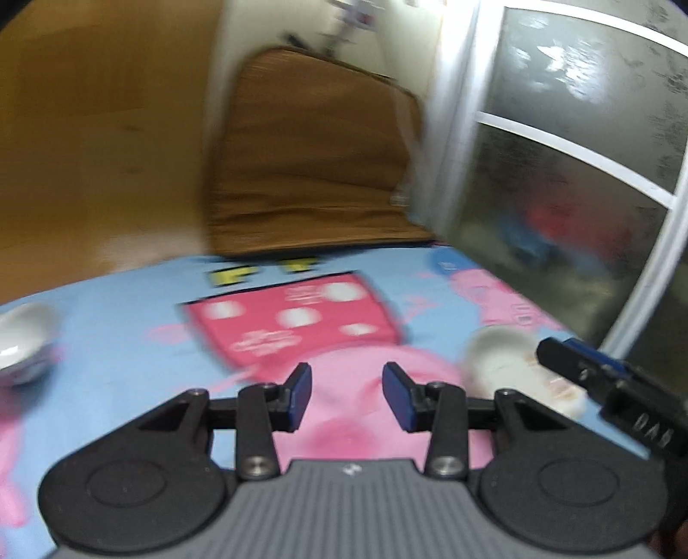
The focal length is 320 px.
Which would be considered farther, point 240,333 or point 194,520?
point 240,333

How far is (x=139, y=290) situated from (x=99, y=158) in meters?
0.185

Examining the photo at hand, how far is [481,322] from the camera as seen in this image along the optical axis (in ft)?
1.115

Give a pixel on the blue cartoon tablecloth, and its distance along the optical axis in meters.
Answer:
[128,310], 0.254 meters

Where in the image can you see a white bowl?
[23, 341]

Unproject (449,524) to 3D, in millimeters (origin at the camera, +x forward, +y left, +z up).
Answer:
(41, -16, -38)

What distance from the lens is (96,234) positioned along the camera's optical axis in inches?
12.21

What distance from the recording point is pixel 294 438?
187 mm

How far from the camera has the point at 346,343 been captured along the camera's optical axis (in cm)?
27.1

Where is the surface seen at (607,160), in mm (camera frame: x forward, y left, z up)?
(355, -408, 217)

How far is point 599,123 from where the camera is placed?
0.345 metres

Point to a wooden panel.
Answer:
(99, 128)

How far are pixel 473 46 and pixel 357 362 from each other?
627mm

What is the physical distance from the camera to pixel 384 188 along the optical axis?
22.69 inches

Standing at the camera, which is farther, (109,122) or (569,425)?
(109,122)

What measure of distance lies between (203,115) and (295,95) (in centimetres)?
12.7

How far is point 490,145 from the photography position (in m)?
0.524

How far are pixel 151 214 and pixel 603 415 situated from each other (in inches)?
19.73

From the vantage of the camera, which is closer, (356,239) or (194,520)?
(194,520)

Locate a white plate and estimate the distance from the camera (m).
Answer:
(516,369), 0.252 m

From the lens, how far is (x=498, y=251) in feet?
1.918
